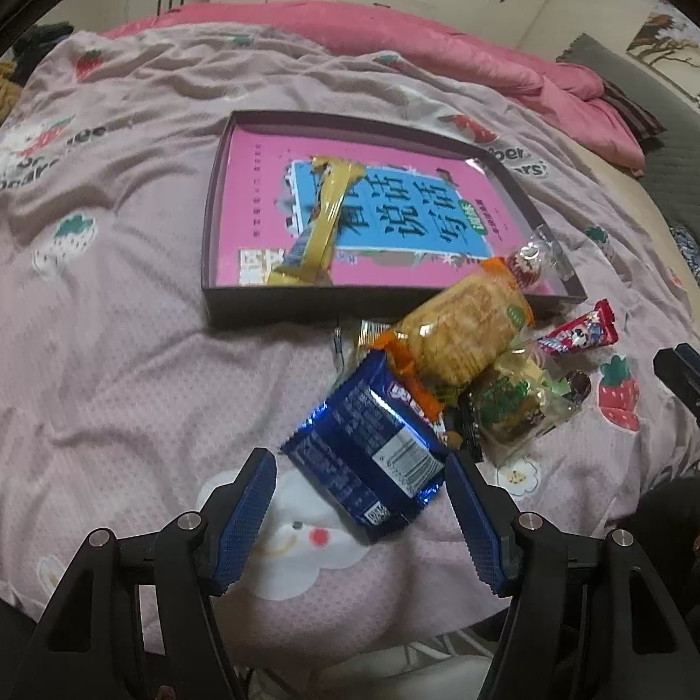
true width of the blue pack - 66 millimeters
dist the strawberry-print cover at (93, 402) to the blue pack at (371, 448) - 145 millimeters
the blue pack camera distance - 142 millimeters
